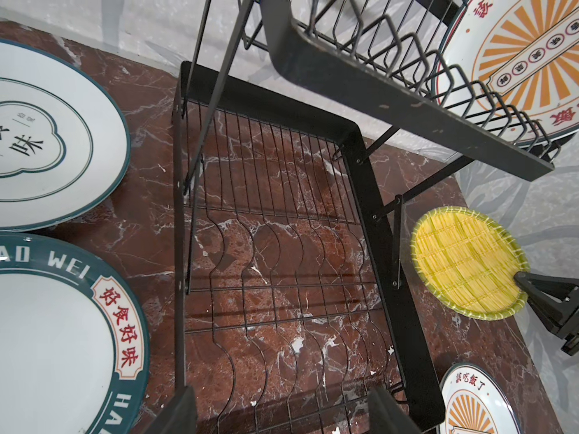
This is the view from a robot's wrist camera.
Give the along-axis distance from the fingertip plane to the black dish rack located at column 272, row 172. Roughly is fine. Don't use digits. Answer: fourteen inches
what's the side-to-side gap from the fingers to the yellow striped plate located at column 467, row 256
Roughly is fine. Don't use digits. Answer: eleven inches to the right
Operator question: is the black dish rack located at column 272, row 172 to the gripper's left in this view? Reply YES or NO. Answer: YES
